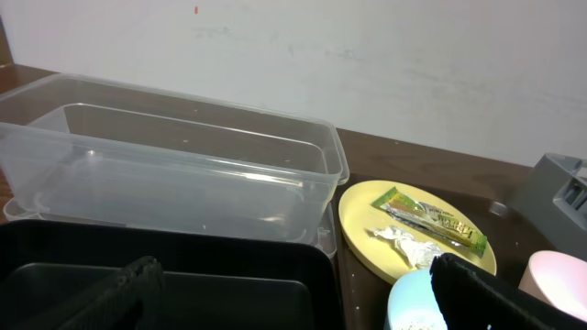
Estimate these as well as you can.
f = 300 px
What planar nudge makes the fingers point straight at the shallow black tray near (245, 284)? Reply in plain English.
Needs 4.5 centimetres left and 14.4 centimetres down to point at the shallow black tray.
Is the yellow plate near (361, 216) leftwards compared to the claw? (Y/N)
N
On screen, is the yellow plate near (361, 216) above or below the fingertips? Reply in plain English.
The yellow plate near (361, 216) appears above the fingertips in the image.
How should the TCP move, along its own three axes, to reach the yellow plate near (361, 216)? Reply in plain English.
The TCP reaches the yellow plate near (361, 216) after a tool-frame translation of 8.4 centimetres right, 15.3 centimetres down and 24.2 centimetres forward.
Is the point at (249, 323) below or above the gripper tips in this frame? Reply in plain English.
In the frame, the point at (249, 323) is below the gripper tips.
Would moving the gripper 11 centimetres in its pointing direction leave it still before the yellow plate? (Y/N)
Y
